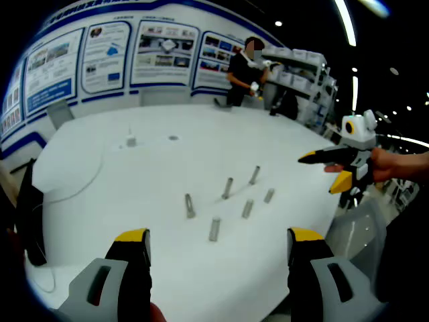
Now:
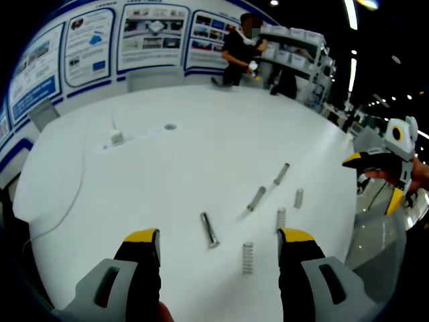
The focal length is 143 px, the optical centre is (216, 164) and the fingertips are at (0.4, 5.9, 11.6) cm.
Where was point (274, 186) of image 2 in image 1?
[249, 185]
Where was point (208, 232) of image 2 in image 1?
[188, 207]
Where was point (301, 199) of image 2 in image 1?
[272, 196]
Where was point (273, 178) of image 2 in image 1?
[248, 179]
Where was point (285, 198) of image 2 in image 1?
[256, 194]
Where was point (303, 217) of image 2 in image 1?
[273, 210]
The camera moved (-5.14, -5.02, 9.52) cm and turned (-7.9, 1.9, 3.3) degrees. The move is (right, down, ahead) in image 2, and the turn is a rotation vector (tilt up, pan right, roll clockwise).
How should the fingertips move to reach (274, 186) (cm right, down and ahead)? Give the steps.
Match in image 1: (249, 185)
Lens distortion: too large to triangulate
Estimated depth ≈ 30.2 cm
Right of the camera ≈ 13.1 cm
Down from the camera ≈ 5.0 cm
Offset = (right, down, depth) - fingertips = (13.1, 5.0, 30.2) - (0.4, 5.9, 11.6) = (12.7, -0.9, 18.6) cm
Would the fingertips close on that exact spot? no
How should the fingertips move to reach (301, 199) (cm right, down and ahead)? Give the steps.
Match in image 1: (272, 196)
Lens distortion: too large to triangulate
Estimated depth ≈ 27.2 cm
Right of the camera ≈ 19.1 cm
Down from the camera ≈ 7.9 cm
Offset = (right, down, depth) - fingertips = (19.1, 7.9, 27.2) - (0.4, 5.9, 11.6) = (18.7, 2.0, 15.6) cm
Would the fingertips close on that exact spot? no
